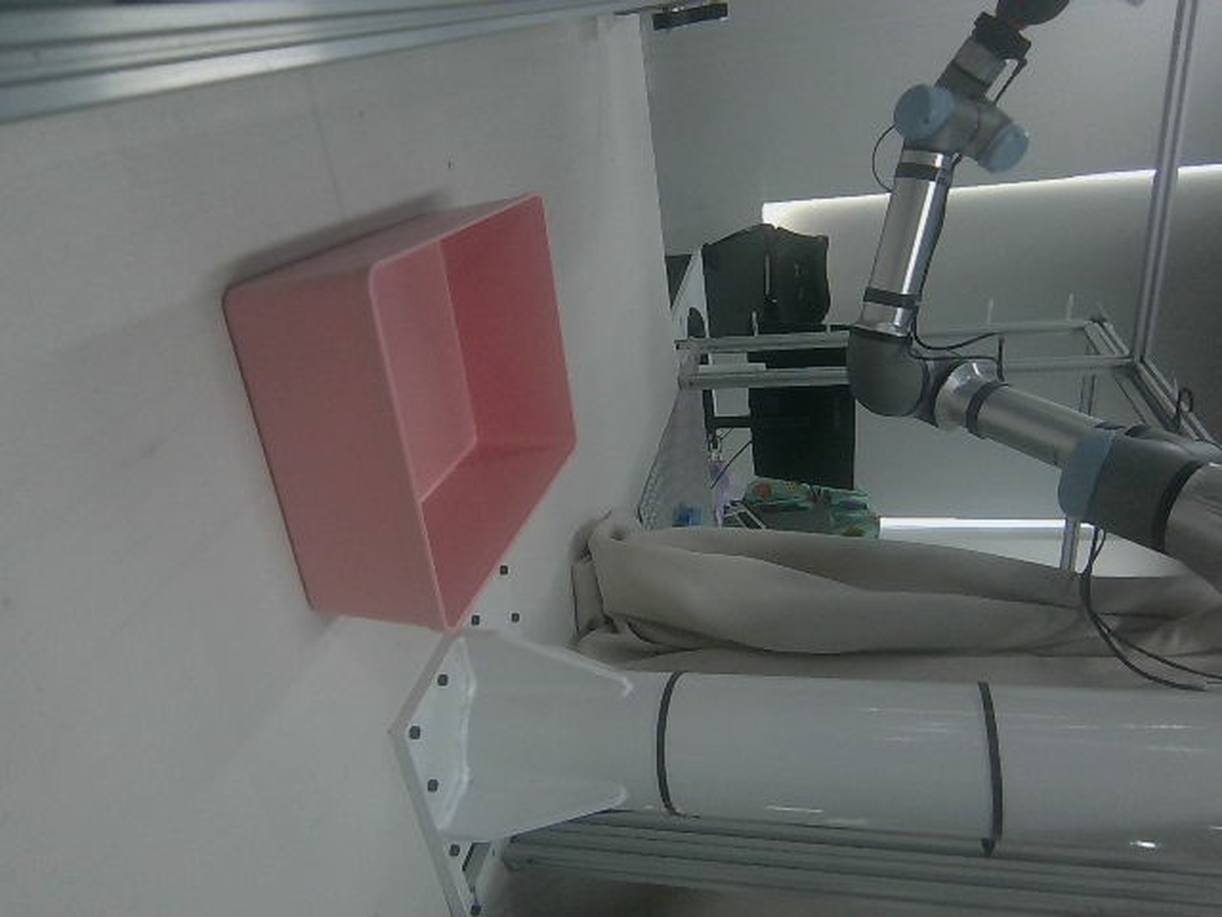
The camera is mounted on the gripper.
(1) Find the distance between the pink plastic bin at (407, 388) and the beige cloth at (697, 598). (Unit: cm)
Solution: Roughly 51.8 cm in a straight line.
